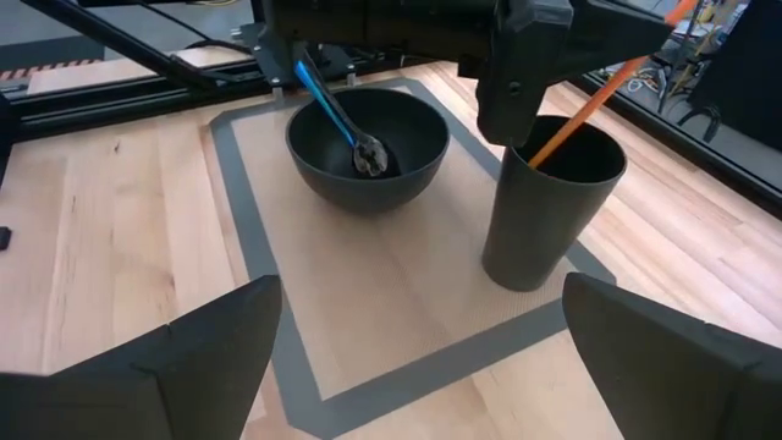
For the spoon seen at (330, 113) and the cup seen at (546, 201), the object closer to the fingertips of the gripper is the cup.
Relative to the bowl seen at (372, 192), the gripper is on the right.
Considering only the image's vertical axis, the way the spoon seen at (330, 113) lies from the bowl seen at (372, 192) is up.
